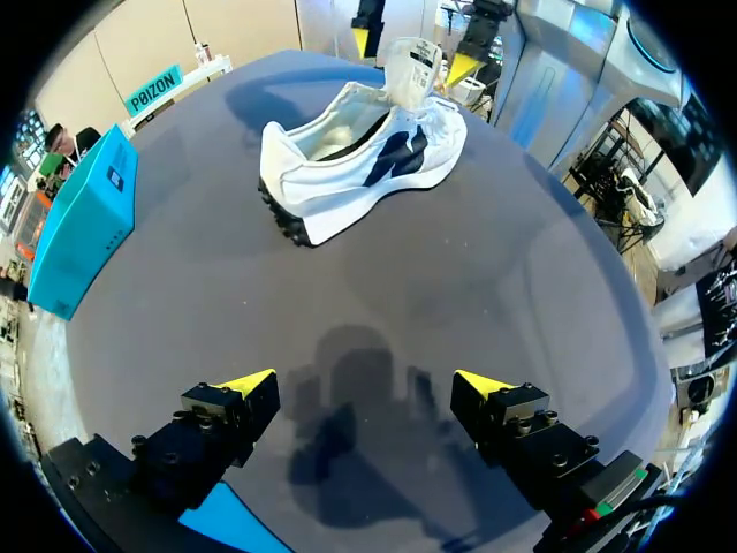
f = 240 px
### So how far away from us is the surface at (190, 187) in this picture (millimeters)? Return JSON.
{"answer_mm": 292}

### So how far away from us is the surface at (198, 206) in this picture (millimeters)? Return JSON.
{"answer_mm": 275}

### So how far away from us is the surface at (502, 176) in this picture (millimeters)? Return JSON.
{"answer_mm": 294}

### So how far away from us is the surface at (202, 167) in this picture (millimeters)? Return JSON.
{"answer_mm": 309}

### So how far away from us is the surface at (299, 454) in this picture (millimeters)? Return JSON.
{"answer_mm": 173}

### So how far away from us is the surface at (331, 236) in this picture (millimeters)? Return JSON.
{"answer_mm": 245}

